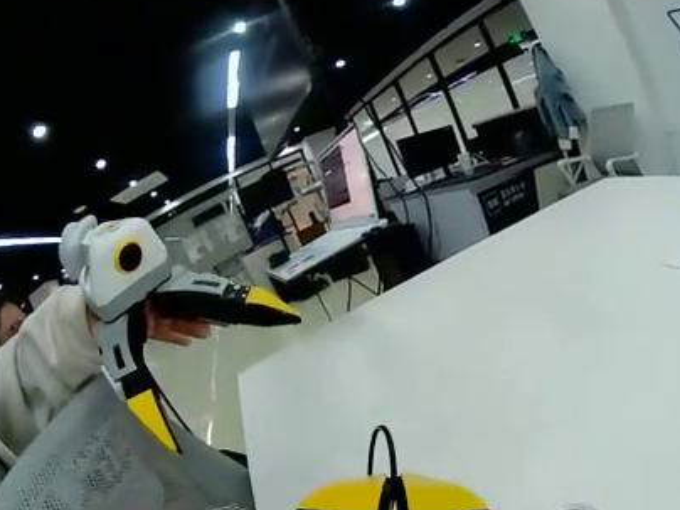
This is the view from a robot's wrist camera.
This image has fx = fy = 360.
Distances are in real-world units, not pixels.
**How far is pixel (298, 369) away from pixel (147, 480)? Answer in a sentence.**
The estimated distance from pixel (147, 480) to pixel (298, 369) is 310 mm.

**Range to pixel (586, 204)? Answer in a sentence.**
Pixel (586, 204) has a depth from the camera of 716 mm.

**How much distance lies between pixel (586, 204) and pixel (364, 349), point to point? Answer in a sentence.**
As the crow flies, pixel (586, 204) to pixel (364, 349) is 661 mm.

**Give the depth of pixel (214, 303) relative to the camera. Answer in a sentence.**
From the look of it, pixel (214, 303) is 281 mm from the camera.

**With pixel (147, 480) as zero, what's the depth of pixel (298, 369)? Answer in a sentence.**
Along the optical axis, pixel (298, 369) lies beyond pixel (147, 480) by 289 mm.

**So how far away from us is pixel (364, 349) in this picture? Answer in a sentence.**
Pixel (364, 349) lies at roughly 498 mm from the camera.

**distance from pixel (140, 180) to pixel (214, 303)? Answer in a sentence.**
The segment joining pixel (140, 180) and pixel (214, 303) has a length of 5220 mm.

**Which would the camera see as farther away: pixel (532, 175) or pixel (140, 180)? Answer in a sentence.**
Depth comparison of pixel (532, 175) and pixel (140, 180): the farther is pixel (140, 180).

